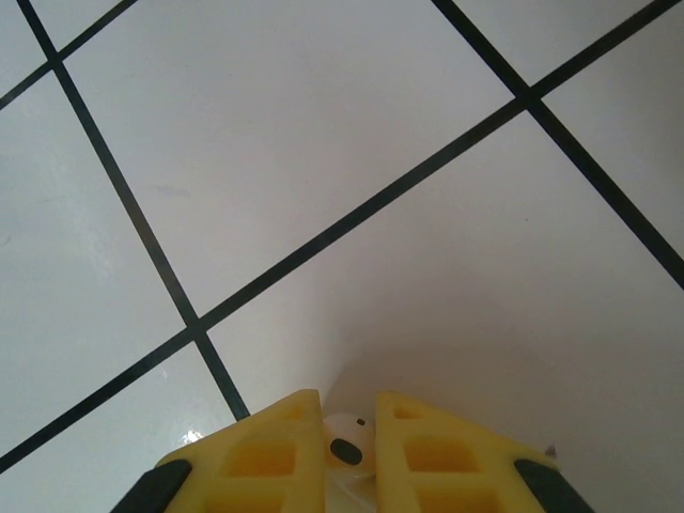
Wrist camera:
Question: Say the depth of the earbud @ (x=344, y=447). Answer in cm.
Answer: 8.8 cm

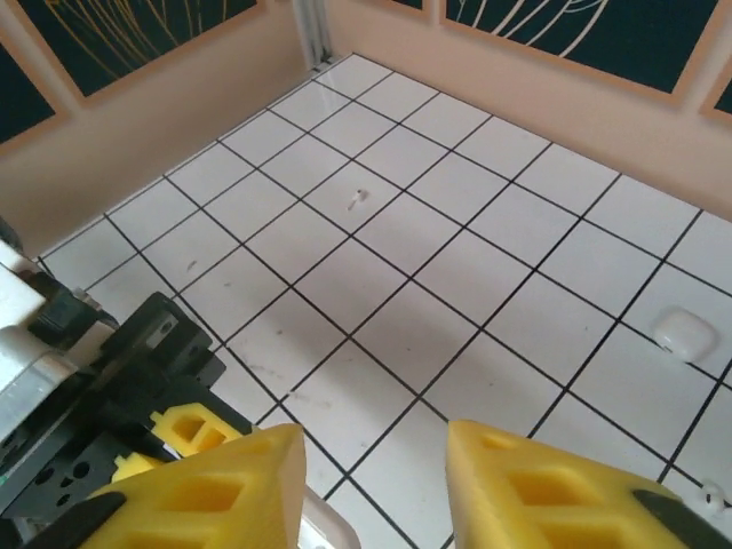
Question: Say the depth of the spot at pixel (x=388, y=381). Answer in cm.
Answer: 45.7 cm

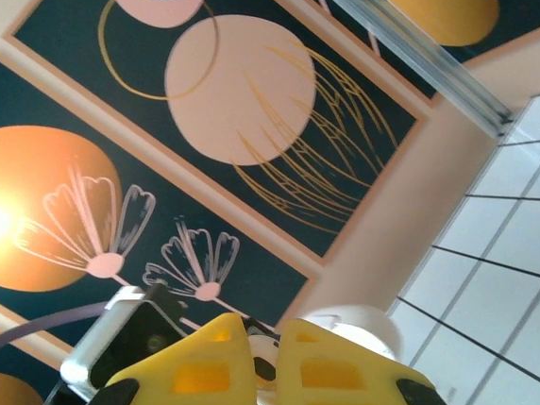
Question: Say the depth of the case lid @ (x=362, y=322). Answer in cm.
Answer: 11.5 cm

